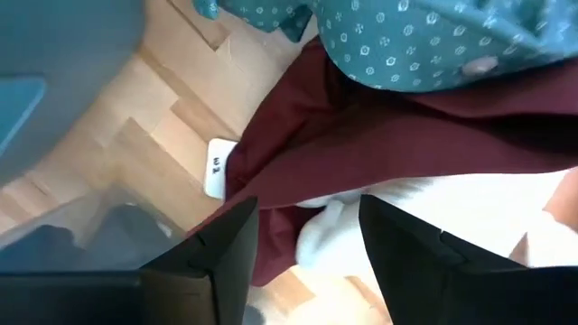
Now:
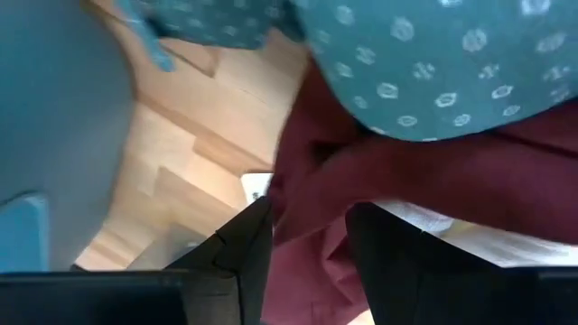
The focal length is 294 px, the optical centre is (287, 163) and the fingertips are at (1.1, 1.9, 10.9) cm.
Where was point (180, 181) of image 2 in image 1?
[144, 136]
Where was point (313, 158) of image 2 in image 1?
[282, 135]
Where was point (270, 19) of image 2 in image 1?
[286, 14]
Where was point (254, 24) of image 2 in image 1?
[276, 13]
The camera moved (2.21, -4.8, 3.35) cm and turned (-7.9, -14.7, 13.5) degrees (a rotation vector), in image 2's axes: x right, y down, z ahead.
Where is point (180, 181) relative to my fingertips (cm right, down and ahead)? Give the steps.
Match in image 1: (144, 136)
Lens distortion: small
With the camera's turn undone = (144, 136) rotated by (7.9, 14.7, -13.5) degrees = (220, 122)
Shift in y = 122 - 181 = -59 px
Pixels from centre = 122 - 163 = -41 px
Depth = (focal length · move down - pixels from centre · move ahead) / shift = (294 · (-4.8) - (-41) · 3.35) / (-59) = (-1411.2 - (-137.35)) / (-59) = -1273.85 / (-59) = 21.6 cm
Right of the camera = (x - centre x) · depth / focal length = (180 - 287) · 21.6 / 294 = -7.9 cm
Down from the camera = (y - centre y) · depth / focal length = (181 - 163) · 21.6 / 294 = 1.3 cm
From the fingertips = (right, down, depth) - fingertips = (-7.9, 1.3, 21.6) - (1.1, 1.9, 10.9) = (-9.0, -0.6, 10.7) cm
Is that point where the fingertips would close? no
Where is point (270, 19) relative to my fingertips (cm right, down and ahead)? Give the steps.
Match in image 1: (286, 14)
Lens distortion: small
With the camera's turn undone = (286, 14) rotated by (7.9, 14.7, -13.5) degrees = (321, -49)
Shift in y = -49 - 19 = -68 px
Pixels from centre = -49 - 163 = -212 px
Depth = (focal length · move down - pixels from centre · move ahead) / shift = (294 · (-4.8) - (-212) · 3.35) / (-68) = (-1411.2 - (-710.2)) / (-68) = -701 / (-68) = 10.3 cm
Right of the camera = (x - centre x) · depth / focal length = (270 - 287) · 10.3 / 294 = -0.6 cm
Down from the camera = (y - centre y) · depth / focal length = (19 - 163) · 10.3 / 294 = -5.0 cm
From the fingertips = (right, down, depth) - fingertips = (-0.6, -5.0, 10.3) - (1.1, 1.9, 10.9) = (-1.7, -6.9, -0.6) cm
Is that point where the fingertips would close? no
